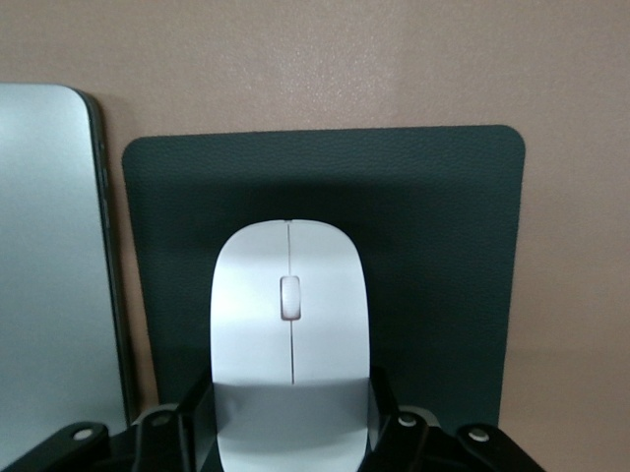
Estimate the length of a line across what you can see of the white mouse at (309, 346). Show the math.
Physical size: about 5.6 cm
Opposite edges: (211, 346), (368, 346)
Apparent size = 368 - 211 = 157 px
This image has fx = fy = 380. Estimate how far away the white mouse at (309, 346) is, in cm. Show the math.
Distance from the camera = focal length * physical size / apparent size = 380 * 5.6 / 157 = 13.6 cm
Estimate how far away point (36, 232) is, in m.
0.15
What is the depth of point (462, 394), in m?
0.18
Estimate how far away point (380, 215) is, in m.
0.16
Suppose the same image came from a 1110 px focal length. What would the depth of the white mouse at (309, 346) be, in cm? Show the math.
Distance from the camera = focal length * physical size / apparent size = 1110 * 5.6 / 157 = 39.6 cm
